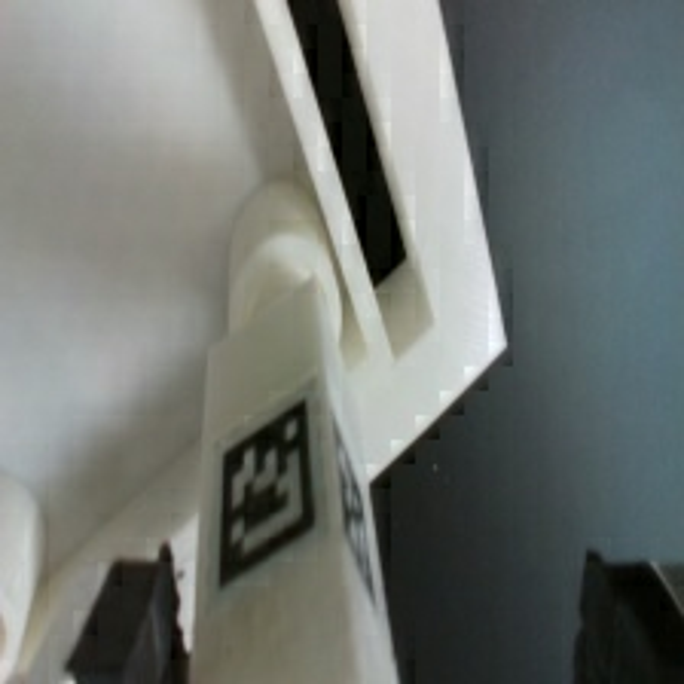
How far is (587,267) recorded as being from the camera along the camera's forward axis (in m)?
0.195

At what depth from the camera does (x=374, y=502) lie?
0.205 m

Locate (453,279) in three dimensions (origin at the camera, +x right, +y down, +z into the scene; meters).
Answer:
(0.032, -0.010, 0.147)

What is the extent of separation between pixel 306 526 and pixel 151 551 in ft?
0.284

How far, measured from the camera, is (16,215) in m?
0.141

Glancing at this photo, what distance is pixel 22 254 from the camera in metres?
0.144

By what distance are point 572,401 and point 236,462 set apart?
0.534 ft

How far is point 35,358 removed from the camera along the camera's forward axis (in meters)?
0.154

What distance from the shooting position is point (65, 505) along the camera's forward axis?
0.169 metres

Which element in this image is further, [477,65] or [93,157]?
[477,65]

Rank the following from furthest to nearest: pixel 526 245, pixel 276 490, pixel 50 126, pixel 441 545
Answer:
1. pixel 441 545
2. pixel 526 245
3. pixel 50 126
4. pixel 276 490

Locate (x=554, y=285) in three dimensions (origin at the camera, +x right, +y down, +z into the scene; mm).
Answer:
(83, -11, 193)

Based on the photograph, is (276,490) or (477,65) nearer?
(276,490)

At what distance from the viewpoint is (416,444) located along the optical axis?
200mm

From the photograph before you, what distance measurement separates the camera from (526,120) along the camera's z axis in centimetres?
17.1

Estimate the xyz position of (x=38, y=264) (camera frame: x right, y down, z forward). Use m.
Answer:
(-0.093, -0.012, 0.146)

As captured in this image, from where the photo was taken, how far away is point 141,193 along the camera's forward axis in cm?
14.7

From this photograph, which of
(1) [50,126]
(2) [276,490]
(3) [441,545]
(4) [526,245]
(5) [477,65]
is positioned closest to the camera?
(2) [276,490]

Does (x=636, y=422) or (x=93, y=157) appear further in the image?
(x=636, y=422)

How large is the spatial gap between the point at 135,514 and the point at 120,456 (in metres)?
0.013

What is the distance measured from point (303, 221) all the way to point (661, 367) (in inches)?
6.86

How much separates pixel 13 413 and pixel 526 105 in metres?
0.182

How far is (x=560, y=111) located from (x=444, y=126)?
0.213ft
